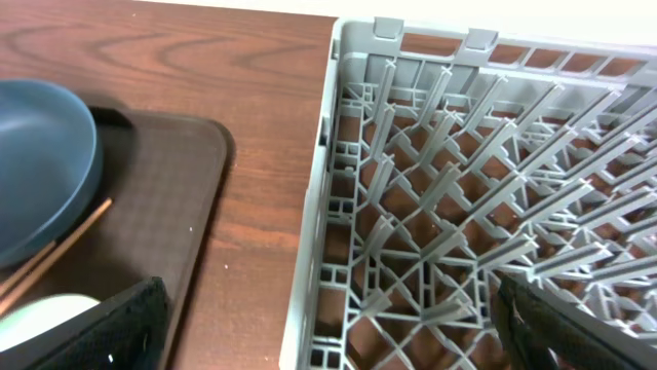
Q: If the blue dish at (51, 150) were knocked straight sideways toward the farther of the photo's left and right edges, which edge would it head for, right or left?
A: right
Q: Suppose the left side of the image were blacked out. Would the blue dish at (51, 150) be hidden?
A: yes
